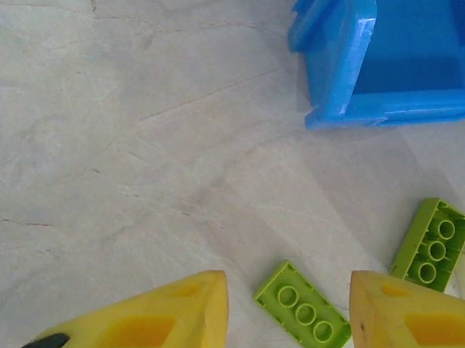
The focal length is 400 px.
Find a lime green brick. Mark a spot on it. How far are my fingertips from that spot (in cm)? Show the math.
Where the fingertips would meet: pixel (288, 292), depth ≈ 9.3 cm
Lime green brick: pixel (287, 297), depth ≈ 24.6 cm
Forward = object depth - fingertip depth = 24.6 - 9.3 = 15.3 cm
Right of the fingertips ≈ 0.1 cm
Down from the fingertips ≈ 6.1 cm
Straight-line distance = sqrt(forward^2 + right^2 + down^2) = sqrt(15.3^2 + 0.1^2 + 6.1^2) = 16.5 cm
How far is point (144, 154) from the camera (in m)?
0.247
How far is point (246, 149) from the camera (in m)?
0.263
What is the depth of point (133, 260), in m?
0.237
